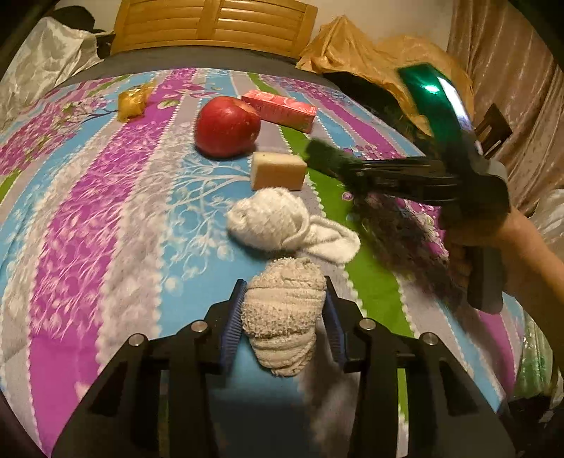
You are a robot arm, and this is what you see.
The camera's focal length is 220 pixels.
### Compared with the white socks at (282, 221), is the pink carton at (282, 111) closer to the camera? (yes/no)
no

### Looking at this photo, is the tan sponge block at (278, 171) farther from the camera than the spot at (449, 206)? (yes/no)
yes

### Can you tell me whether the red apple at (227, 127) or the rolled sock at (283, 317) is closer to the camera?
the rolled sock

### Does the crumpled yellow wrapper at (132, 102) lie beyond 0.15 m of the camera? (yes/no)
yes

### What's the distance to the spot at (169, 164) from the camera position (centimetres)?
around 18.9 cm

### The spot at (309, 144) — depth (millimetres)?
around 260 mm

